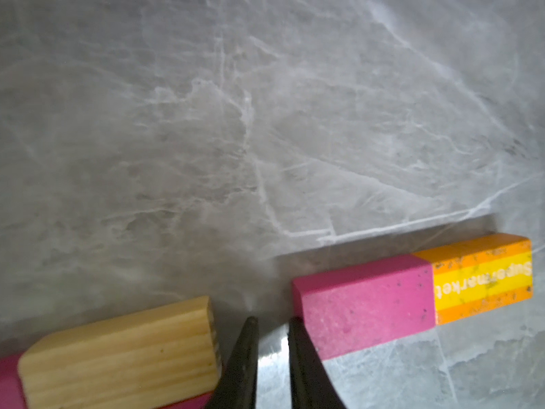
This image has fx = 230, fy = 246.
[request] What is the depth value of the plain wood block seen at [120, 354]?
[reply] 0.078 m
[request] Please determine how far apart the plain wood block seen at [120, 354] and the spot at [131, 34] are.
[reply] 0.108 m
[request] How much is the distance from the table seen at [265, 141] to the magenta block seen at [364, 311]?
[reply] 0.078 m
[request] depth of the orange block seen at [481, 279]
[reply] 0.106 m
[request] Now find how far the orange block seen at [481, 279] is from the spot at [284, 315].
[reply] 0.092 m
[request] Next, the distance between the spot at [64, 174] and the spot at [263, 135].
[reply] 0.076 m
